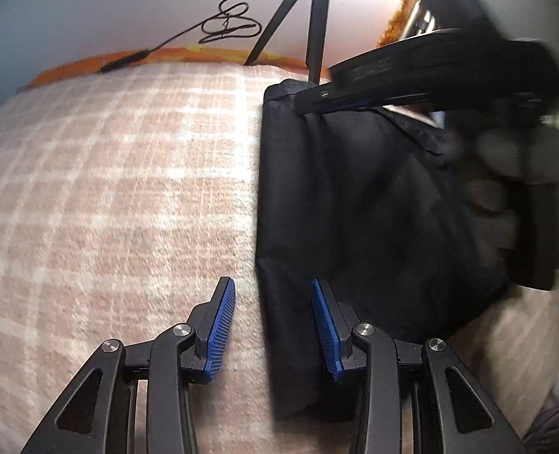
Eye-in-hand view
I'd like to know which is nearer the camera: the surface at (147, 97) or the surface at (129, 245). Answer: the surface at (129, 245)
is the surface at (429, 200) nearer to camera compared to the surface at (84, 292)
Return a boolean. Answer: false
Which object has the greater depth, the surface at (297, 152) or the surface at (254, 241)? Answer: the surface at (297, 152)
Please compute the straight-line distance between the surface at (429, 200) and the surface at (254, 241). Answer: 15.9 centimetres
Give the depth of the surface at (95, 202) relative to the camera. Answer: 13.0 centimetres
